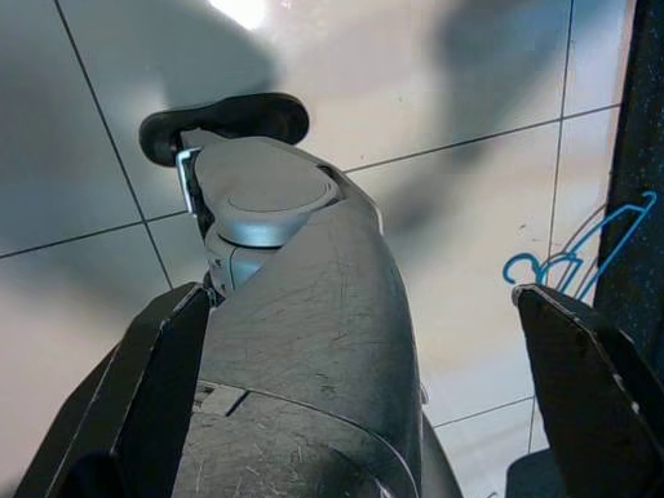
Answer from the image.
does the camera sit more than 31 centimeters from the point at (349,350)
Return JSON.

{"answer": false}

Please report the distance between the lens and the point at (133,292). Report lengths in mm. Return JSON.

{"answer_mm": 624}

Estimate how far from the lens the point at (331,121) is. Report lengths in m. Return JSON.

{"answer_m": 0.576}

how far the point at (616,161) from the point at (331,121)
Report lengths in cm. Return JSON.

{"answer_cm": 39.1}

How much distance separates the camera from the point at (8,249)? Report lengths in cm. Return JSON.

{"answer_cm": 56.7}

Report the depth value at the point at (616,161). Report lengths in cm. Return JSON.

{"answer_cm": 68.3}

